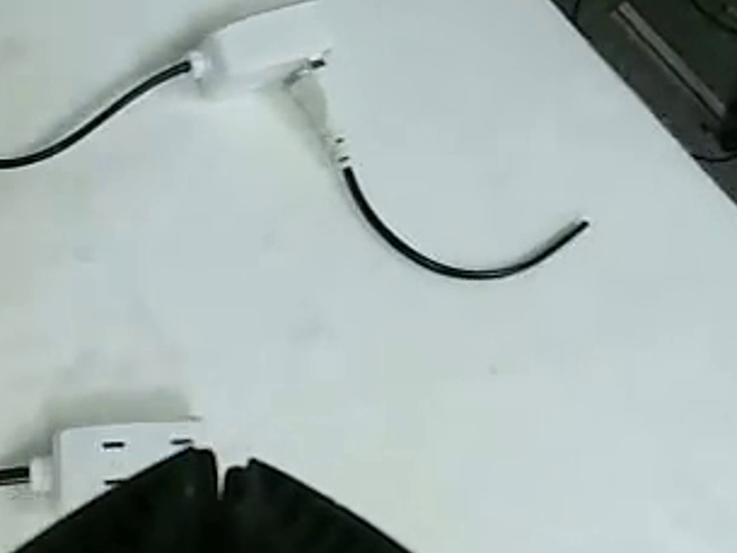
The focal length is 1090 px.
Next: the spot at pixel (622, 170) or the spot at pixel (180, 358), which is closer to the camera? Reply in plain English. In this photo, of the spot at pixel (622, 170) and the spot at pixel (180, 358), the one closer to the camera is the spot at pixel (180, 358).
Is it the spot at pixel (411, 457) or the spot at pixel (569, 165) that's farther from the camera? Reply in plain English. Between the spot at pixel (411, 457) and the spot at pixel (569, 165), the more distant from the lens is the spot at pixel (569, 165).
Using depth, how far is the spot at pixel (569, 165) from the spot at pixel (180, 358)? Roughly is fine. Reply in plain English. The direct distance between the spot at pixel (569, 165) and the spot at pixel (180, 358) works out to 0.19 m.
depth from camera for the spot at pixel (380, 484)
Roughly is fine. Reply in plain English. Along the camera's viewing axis, the spot at pixel (380, 484) is 0.40 m out.
Tell me how far into the scene the spot at pixel (424, 66) sits, measured from the camera. Roughly is fine. Reply in plain English. Looking through the camera, the spot at pixel (424, 66) is about 0.48 m away.
distance from camera to the spot at pixel (80, 85)? Roughly is fine. Reply in plain English. The distance between the lens and the spot at pixel (80, 85) is 0.41 m.
